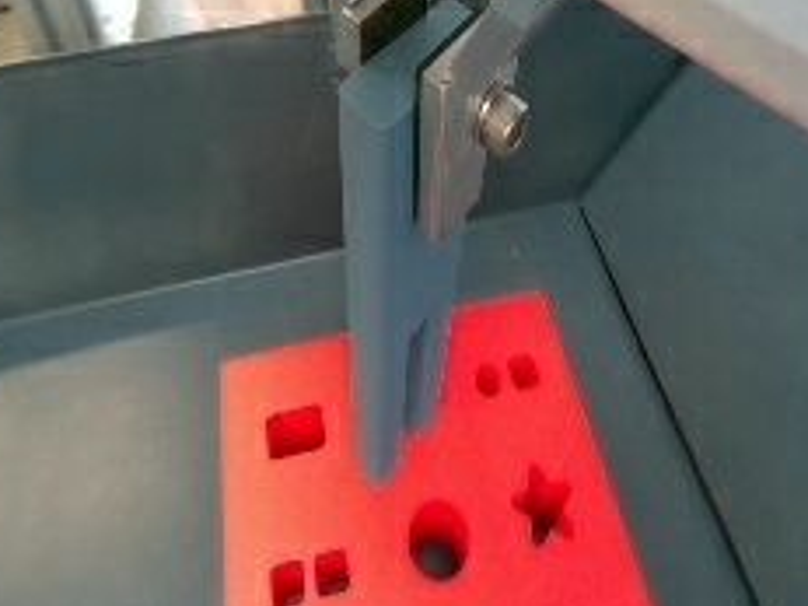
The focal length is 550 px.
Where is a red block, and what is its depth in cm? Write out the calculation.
Location: (477, 562)
Opposite edges: (225, 520), (617, 513)
Span in the image = sqrt((617 - 225)^2 + (520 - 513)^2) = 392 px
True span: about 22.8 cm
Distance from the camera = focal length * true span / span in the image = 550 * 22.8 / 392 = 32.0 cm
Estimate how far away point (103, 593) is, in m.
0.342
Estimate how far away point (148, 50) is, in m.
0.368
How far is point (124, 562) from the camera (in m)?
0.352
